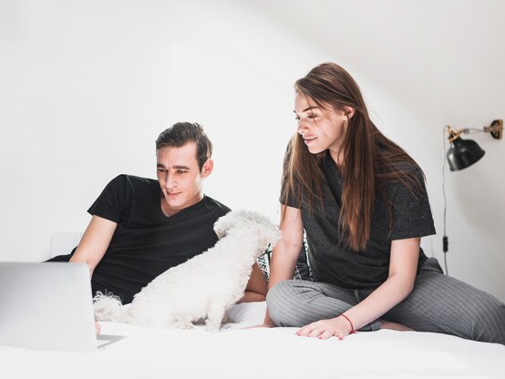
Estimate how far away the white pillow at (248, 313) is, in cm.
175.0
